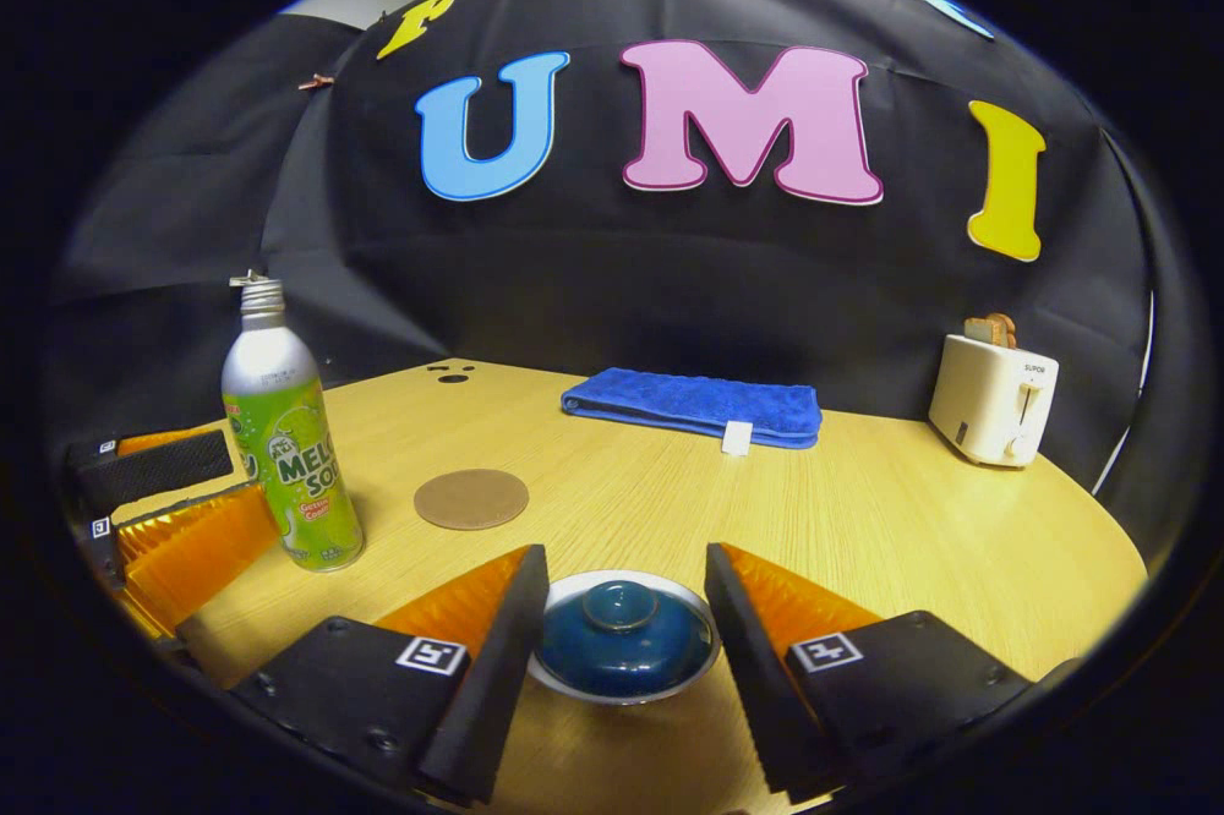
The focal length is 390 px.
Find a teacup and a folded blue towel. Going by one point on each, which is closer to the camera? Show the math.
Teacup: at (622, 634), depth ~ 10.5 cm
Folded blue towel: at (695, 405), depth ~ 53.0 cm
Compare the depths: 10.5 < 53.0
Answer: teacup
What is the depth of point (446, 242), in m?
0.663
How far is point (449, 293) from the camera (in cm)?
72.5
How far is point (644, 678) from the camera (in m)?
0.090
